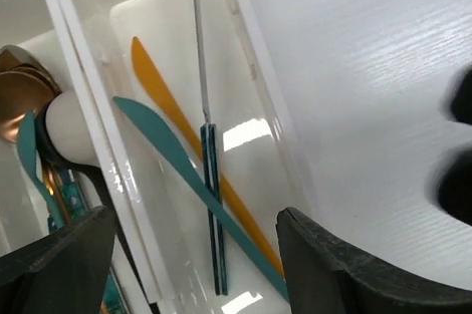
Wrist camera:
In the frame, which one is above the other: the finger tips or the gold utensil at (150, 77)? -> The gold utensil at (150, 77)
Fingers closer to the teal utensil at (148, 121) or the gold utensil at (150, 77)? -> The teal utensil
